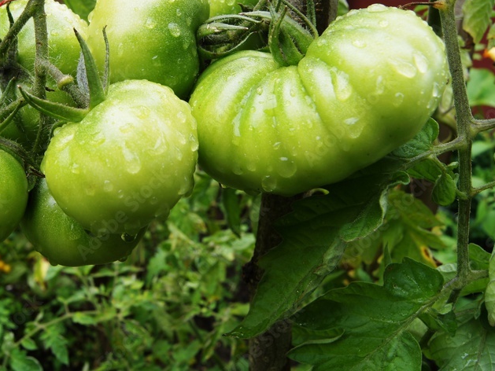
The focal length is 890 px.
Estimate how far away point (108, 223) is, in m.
0.342
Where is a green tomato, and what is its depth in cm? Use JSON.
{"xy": [320, 104], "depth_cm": 33.6}
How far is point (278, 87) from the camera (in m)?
0.351
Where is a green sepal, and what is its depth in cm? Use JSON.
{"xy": [93, 71], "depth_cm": 34.1}
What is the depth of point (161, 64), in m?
0.379
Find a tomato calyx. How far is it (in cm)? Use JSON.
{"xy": [80, 86], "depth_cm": 36.7}
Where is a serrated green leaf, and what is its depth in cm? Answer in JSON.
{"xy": [315, 244], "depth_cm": 37.9}
